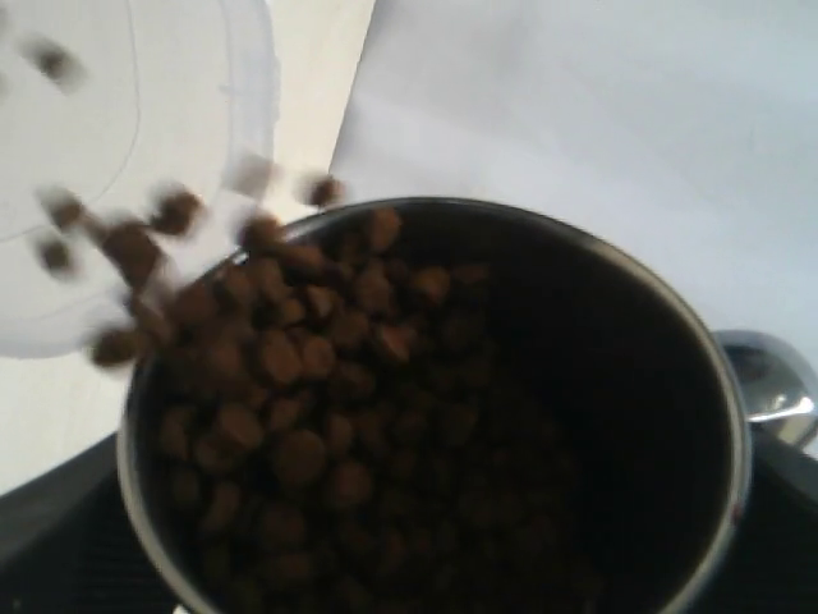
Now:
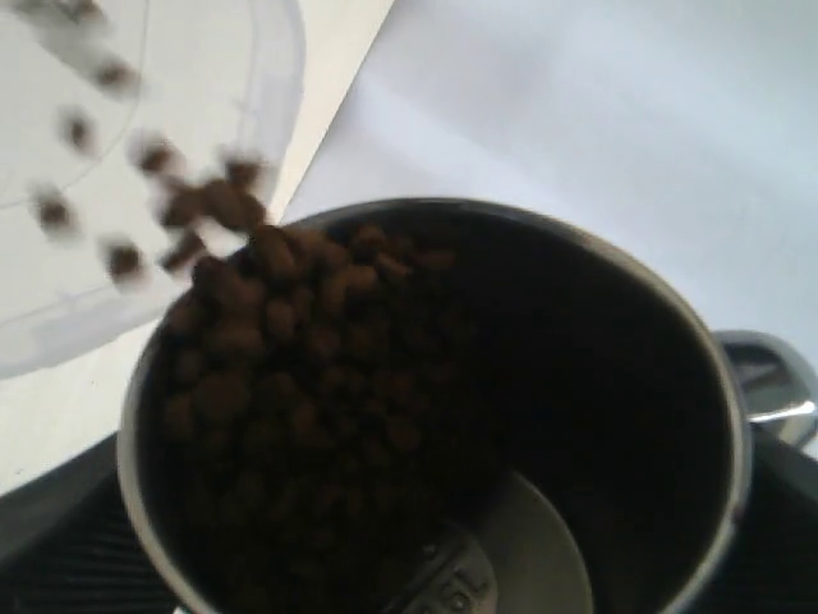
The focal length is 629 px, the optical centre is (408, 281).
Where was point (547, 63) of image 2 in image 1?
[528, 32]
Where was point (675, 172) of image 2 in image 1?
[676, 105]
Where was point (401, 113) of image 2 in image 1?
[400, 115]
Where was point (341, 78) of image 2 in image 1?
[337, 97]
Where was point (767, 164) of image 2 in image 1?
[765, 75]
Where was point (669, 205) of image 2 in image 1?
[677, 138]
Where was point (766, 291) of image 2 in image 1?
[794, 199]
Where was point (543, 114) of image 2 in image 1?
[535, 82]
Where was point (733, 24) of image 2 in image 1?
out of view
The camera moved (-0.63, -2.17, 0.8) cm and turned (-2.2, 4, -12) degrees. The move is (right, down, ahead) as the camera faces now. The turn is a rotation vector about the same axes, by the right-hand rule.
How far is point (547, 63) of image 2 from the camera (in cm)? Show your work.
In image 1: (528, 32)
Lens distortion: small
With the camera's turn undone = (528, 32) rotated by (2.2, -4, 12) degrees = (536, 34)
Disparity in y = 34 - 63 = -29 px
Pixels from centre = 34 - 281 = -247 px
Depth = (focal length * move down - pixels from centre * move ahead) / disparity = (629 * (-2.17) - (-247) * 0.8) / (-29) = (-1364.93 - (-197.6)) / (-29) = -1167.33 / (-29) = 40.3 cm
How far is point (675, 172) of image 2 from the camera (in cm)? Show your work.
In image 1: (676, 105)
Lens distortion: small
With the camera's turn undone = (676, 105) rotated by (2.2, -4, 12) degrees = (660, 139)
Disparity in y = 139 - 172 = -33 px
Pixels from centre = 139 - 281 = -142 px
Depth = (focal length * move down - pixels from centre * move ahead) / disparity = (629 * (-2.17) - (-142) * 0.8) / (-33) = (-1364.93 - (-113.6)) / (-33) = -1251.33 / (-33) = 37.9 cm
